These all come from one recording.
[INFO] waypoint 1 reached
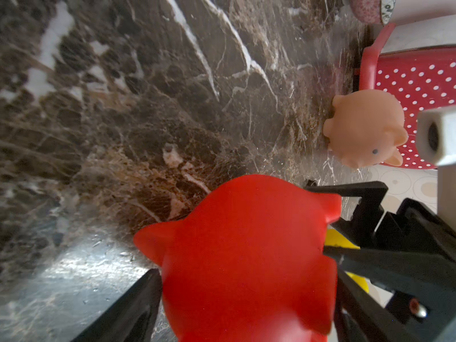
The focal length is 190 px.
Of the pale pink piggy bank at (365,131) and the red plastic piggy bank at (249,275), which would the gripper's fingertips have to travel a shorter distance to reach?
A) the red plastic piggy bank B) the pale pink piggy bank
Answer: A
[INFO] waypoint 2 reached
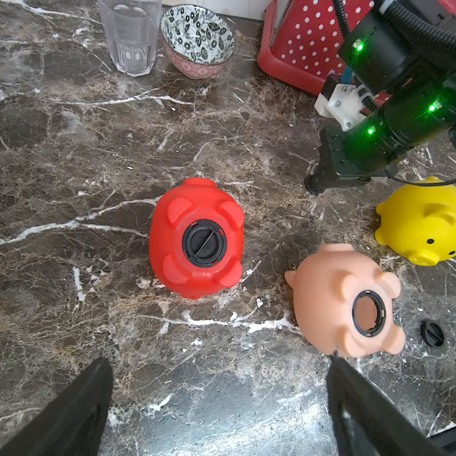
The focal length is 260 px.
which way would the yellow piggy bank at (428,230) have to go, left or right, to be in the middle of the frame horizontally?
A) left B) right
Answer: A
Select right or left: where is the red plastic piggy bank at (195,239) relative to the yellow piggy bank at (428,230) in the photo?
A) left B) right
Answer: A
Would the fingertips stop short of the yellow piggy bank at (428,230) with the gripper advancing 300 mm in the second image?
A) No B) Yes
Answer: A
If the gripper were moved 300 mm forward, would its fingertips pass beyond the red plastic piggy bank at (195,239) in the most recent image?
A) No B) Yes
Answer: B
